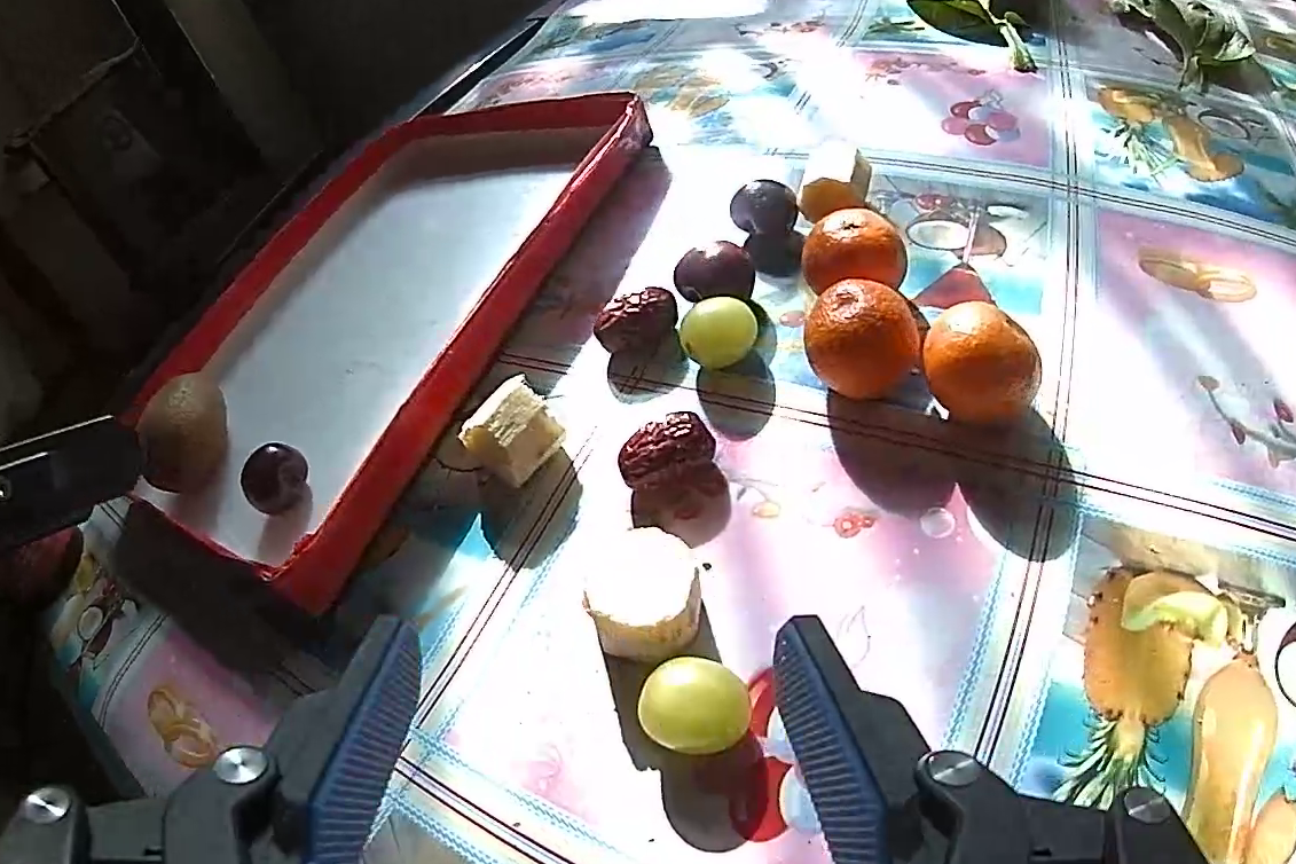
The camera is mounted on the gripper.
Q: Which side of the dark plum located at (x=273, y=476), right or left in the camera view, faces away from the green grape located at (x=719, y=330)? Return JSON.
A: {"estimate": "left"}
Q: To find the green grape located at (x=719, y=330) in the image after spotting the dark plum, should I look left or right? Return JSON.
A: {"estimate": "right"}
